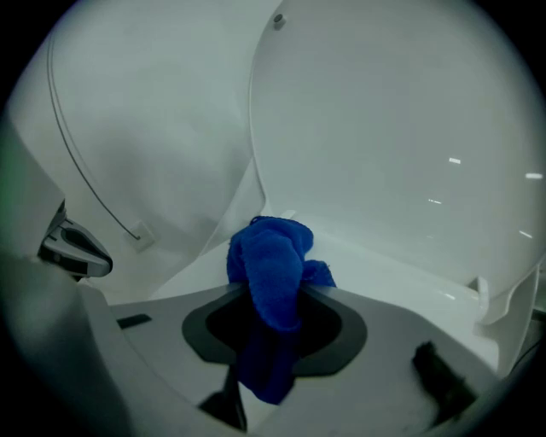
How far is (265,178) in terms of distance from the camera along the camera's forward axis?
0.600 feet

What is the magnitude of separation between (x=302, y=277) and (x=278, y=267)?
0.03 meters

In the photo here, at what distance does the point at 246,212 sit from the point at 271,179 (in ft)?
0.23

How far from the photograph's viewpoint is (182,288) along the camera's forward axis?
13.1 centimetres

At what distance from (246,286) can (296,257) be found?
45 millimetres

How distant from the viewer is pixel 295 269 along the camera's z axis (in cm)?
9.5

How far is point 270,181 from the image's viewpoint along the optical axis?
180 millimetres

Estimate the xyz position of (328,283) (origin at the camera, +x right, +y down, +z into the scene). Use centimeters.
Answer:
(4.8, 5.8, 10.2)

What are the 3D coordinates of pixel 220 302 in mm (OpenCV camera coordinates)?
(-31, 48, 62)

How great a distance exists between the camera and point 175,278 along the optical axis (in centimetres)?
14.8

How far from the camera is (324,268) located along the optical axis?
10.6cm

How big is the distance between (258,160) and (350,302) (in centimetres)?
18.8

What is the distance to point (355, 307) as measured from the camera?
5.5 centimetres

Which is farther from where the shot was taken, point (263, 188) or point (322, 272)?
point (263, 188)

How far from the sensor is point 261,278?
0.290ft

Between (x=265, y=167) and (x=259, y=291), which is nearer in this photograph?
(x=259, y=291)

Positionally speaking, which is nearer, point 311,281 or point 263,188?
point 311,281

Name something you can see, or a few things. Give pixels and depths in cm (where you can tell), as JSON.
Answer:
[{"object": "lid", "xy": [385, 128]}, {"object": "cloth", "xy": [274, 274], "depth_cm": 8.9}]
